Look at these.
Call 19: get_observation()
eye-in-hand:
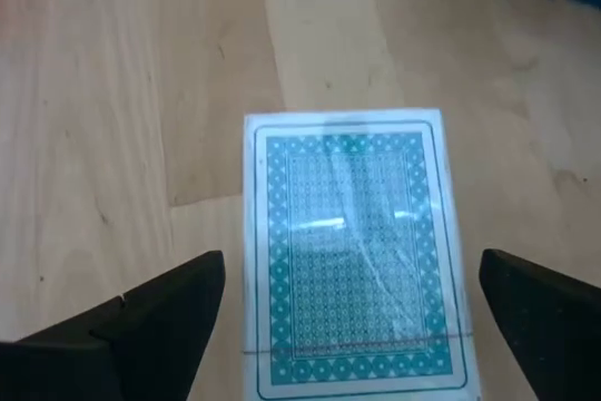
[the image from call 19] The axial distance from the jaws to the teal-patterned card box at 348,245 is 0.6 inches.
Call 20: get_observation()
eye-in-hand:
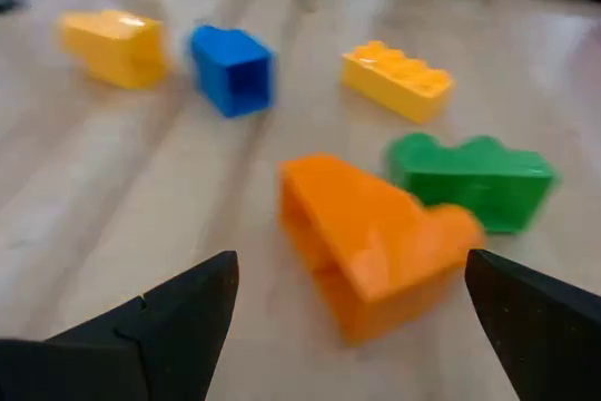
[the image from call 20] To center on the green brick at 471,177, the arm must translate right.
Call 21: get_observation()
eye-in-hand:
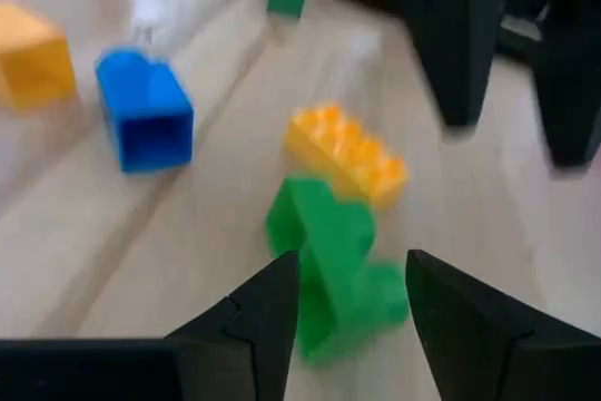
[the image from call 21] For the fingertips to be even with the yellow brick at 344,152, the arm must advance 3.2 inches.
